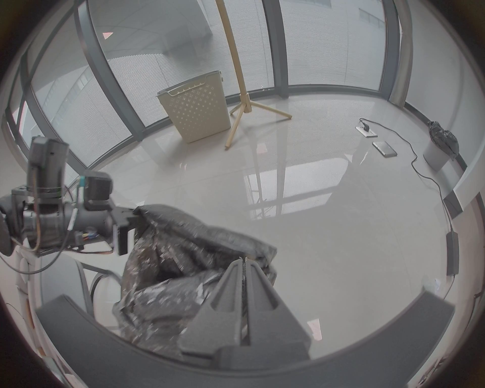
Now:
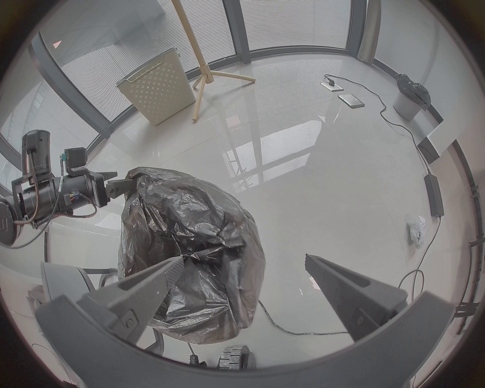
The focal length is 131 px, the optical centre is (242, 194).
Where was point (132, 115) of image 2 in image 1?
[167, 126]
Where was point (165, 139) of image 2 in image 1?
[194, 158]
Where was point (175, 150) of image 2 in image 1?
[202, 172]
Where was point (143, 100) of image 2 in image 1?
[180, 116]
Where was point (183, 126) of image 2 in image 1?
[213, 149]
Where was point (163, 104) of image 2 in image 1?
[198, 124]
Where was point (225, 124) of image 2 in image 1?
[255, 155]
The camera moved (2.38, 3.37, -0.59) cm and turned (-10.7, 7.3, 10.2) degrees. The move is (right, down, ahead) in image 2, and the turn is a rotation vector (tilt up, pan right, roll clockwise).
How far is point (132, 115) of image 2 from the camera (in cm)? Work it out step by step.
In image 1: (167, 126)
Lens distortion: too large to triangulate
Depth by eye ≈ 87.1 cm
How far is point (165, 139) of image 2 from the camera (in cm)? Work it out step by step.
In image 1: (194, 158)
Lens distortion: too large to triangulate
Depth by eye ≈ 61.2 cm
